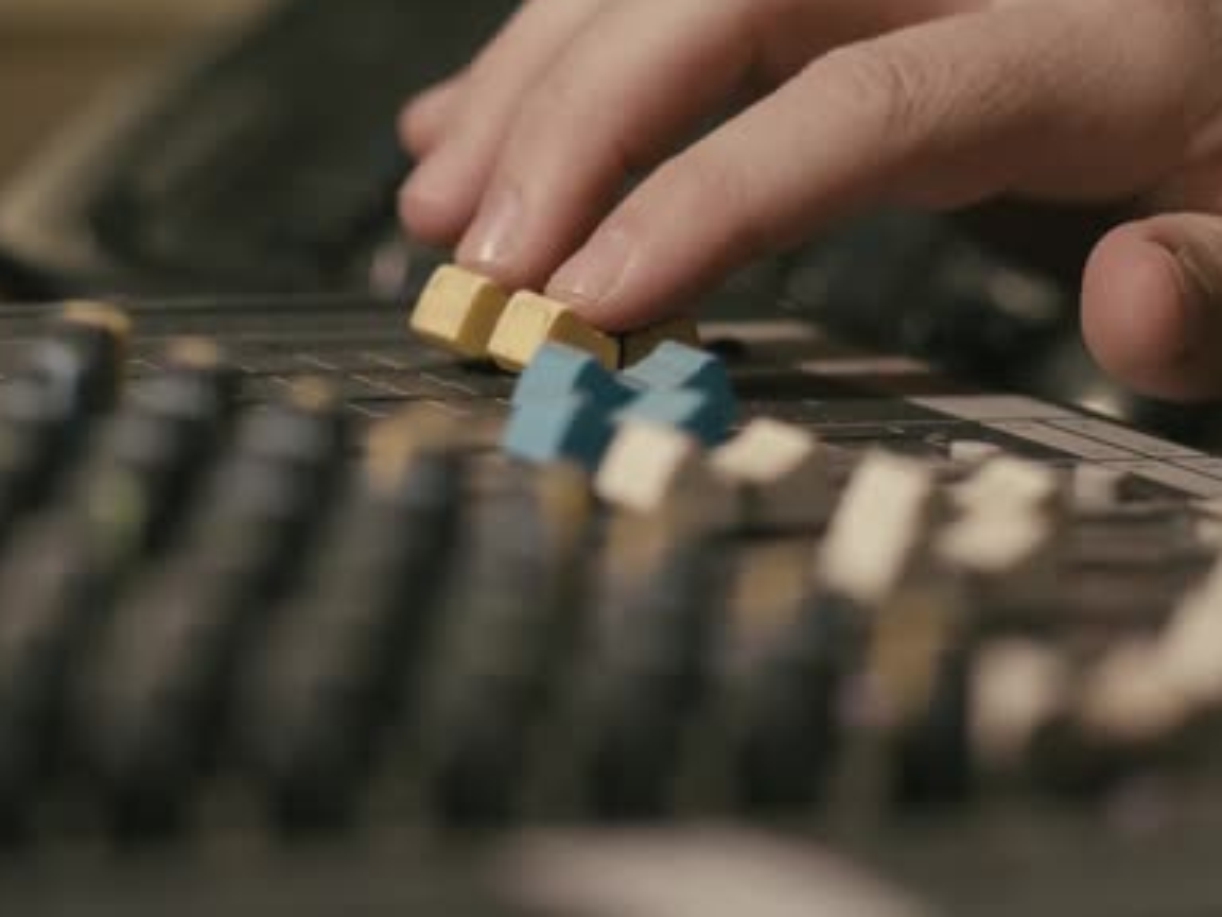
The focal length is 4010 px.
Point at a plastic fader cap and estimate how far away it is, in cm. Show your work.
Location: (876, 526)
Edges: (848, 593), (908, 460)
Size in pixels = sqrt((908 - 848)^2 + (593 - 460)^2) = 146 px
Actual size ≈ 1.9 cm
Depth = focal length * actual size / size in pixels = 4010 * 1.9 / 146 = 52.2 cm
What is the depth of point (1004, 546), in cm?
51.8
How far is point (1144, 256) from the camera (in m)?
0.677
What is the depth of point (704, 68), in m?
0.731
